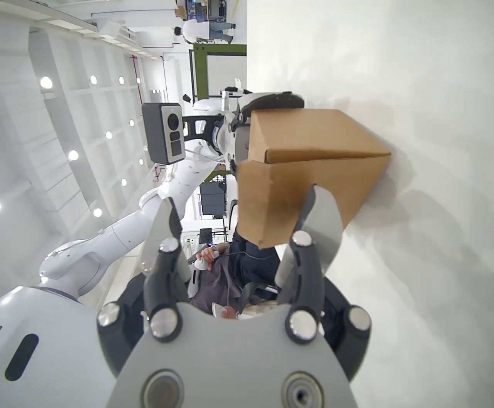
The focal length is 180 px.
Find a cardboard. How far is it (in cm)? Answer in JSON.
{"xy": [297, 149], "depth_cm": 11.0}
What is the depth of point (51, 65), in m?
3.461
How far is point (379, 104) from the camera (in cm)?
12.5
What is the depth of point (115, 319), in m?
0.063
